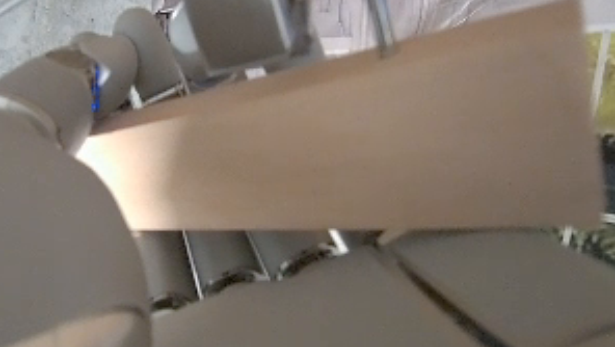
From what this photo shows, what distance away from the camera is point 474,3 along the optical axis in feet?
1.562

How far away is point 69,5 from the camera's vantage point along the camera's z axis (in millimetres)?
741

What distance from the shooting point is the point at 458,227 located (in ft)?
0.285

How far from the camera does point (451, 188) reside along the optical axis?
85 mm
